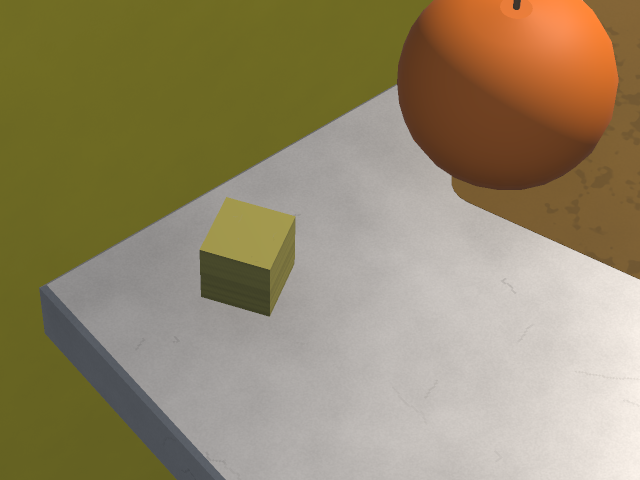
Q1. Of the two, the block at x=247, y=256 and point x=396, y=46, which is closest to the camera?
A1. The block at x=247, y=256.

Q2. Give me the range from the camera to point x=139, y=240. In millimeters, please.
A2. Approx. 757mm.

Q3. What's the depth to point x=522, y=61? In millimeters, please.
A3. Approx. 724mm.

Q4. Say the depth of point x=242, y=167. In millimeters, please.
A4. Approx. 1088mm.

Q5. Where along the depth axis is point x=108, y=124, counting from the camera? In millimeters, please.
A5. Approx. 993mm.

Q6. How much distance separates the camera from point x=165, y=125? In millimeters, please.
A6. Approx. 1023mm.

